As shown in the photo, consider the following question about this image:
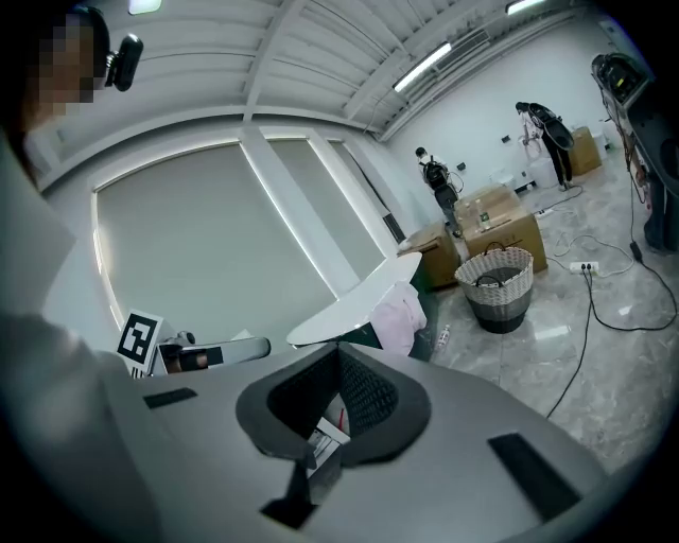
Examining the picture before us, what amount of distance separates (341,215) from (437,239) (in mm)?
1101

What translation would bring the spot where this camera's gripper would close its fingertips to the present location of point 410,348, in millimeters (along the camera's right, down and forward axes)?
(260, 254, 424)

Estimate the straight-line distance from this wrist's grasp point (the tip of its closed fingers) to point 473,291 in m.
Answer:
0.898

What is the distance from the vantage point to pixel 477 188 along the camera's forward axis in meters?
2.457

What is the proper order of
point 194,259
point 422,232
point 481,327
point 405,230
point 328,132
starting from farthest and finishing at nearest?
point 405,230 → point 328,132 → point 422,232 → point 194,259 → point 481,327

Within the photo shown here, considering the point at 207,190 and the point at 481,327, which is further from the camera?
the point at 207,190

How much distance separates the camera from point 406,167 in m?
3.172

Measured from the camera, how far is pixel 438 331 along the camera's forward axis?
102.9 centimetres

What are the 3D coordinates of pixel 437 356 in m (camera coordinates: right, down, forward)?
(0.603, 0.576, 0.842)

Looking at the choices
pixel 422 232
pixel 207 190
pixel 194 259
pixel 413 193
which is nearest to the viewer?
pixel 194 259

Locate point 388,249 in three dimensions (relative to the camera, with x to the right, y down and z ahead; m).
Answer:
(0.615, -0.210, 2.045)

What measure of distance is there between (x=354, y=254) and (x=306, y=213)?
2.361ft

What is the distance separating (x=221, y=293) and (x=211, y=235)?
0.454 metres

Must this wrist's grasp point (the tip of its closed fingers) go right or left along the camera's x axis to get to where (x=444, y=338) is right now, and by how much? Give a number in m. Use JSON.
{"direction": "right", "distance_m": 0.674}

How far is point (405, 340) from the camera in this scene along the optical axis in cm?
51.9

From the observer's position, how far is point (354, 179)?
1.907 meters

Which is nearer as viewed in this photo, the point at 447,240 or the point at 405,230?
the point at 447,240

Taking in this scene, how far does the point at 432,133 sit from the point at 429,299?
11.455 feet

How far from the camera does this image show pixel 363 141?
8.351 feet

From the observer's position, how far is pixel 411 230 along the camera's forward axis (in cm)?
256.1

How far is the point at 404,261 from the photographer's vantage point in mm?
1465

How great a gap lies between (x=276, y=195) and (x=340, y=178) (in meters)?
0.986

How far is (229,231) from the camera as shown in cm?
112.0

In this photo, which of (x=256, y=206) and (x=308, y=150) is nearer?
(x=256, y=206)

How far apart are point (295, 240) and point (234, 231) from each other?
530 millimetres

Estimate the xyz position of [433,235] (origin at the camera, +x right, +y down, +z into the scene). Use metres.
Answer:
(0.869, -0.283, 1.390)

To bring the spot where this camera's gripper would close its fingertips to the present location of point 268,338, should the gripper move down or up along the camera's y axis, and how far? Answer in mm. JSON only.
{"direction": "down", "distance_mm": 493}
